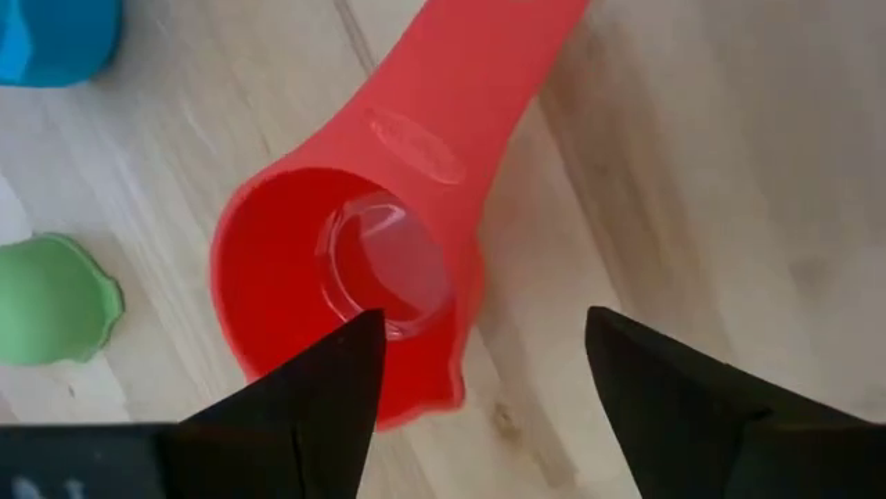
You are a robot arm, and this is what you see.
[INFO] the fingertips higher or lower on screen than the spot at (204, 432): Higher.
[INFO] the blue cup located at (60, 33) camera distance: 0.150 metres.
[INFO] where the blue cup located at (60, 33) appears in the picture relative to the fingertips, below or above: Above.
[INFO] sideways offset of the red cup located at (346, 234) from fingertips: Left by 0.045 metres.
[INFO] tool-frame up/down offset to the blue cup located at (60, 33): Up by 0.074 metres.
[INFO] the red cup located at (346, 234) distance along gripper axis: 0.053 metres.
